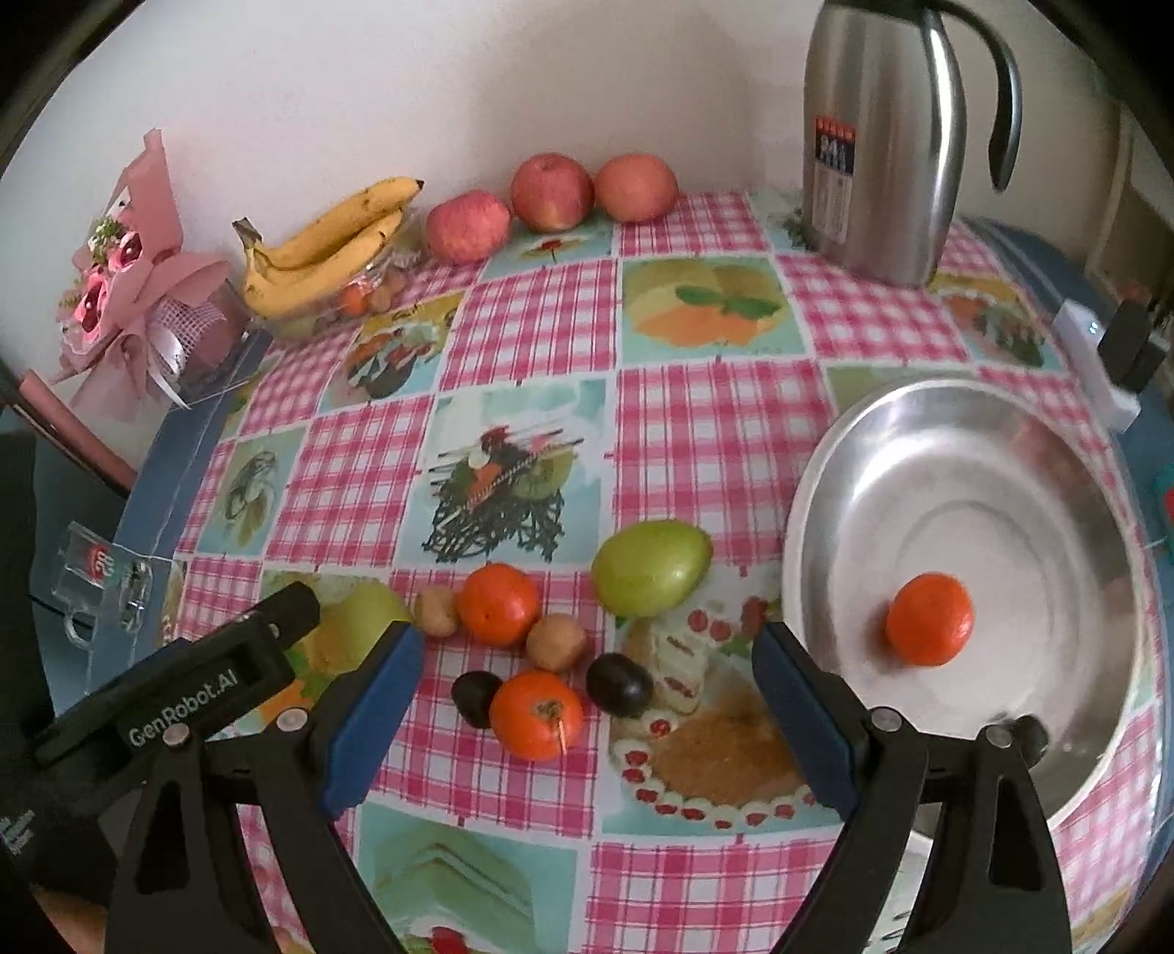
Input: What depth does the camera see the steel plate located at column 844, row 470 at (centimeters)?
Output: 18.2 centimeters
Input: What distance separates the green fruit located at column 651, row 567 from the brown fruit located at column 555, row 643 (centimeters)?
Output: 4.9 centimeters
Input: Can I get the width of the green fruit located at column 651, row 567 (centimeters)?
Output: 4.9 centimeters
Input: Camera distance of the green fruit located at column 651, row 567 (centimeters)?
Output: 17.0 centimeters
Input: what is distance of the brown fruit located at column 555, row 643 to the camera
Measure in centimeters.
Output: 17.7 centimeters
